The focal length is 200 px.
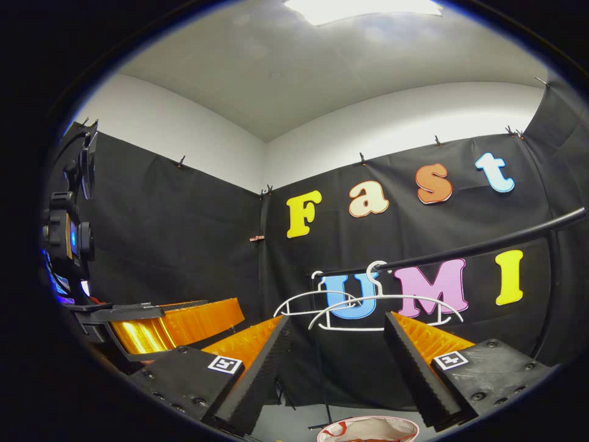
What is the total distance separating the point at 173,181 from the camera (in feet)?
4.18

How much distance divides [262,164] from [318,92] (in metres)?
1.23

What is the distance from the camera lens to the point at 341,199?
115.7 centimetres

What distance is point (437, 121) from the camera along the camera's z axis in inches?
46.75

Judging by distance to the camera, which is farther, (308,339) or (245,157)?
(245,157)

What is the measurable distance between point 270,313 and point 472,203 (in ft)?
4.60

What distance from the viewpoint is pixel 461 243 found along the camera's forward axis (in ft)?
2.18

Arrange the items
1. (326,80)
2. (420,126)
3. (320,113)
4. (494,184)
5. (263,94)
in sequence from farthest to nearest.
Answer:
(320,113)
(263,94)
(326,80)
(420,126)
(494,184)

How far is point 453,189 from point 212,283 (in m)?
1.52

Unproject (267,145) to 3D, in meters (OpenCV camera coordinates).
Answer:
(-0.422, -1.214, 2.601)

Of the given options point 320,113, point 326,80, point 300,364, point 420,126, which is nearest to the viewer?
point 300,364

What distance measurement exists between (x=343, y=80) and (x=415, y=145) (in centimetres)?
136.7

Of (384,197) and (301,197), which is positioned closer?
(384,197)

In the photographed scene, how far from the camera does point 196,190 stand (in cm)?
131.4

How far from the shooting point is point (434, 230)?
0.77 meters

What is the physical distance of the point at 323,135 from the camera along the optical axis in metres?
1.98

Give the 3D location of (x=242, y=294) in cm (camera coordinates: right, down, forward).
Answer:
(-34.8, 51.7, 114.0)

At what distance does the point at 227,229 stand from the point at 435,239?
4.036 feet

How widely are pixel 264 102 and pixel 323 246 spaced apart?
6.763ft

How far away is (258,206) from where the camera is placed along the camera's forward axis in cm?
154.3

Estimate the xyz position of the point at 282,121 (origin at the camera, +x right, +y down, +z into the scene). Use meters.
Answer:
(-0.222, -1.485, 2.291)

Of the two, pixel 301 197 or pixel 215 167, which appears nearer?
pixel 301 197

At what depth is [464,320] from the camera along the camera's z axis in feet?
1.69
